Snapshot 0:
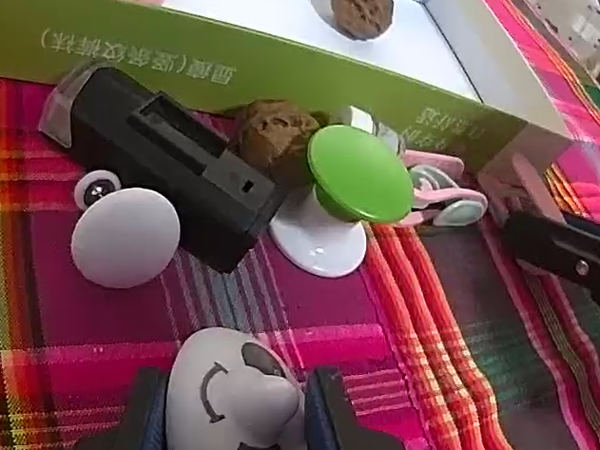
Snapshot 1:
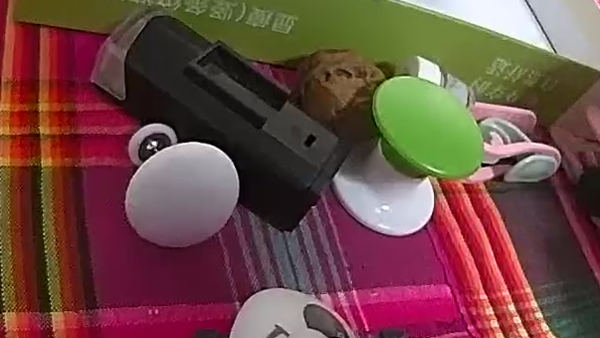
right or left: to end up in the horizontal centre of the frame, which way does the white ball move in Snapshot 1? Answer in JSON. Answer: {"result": "right"}
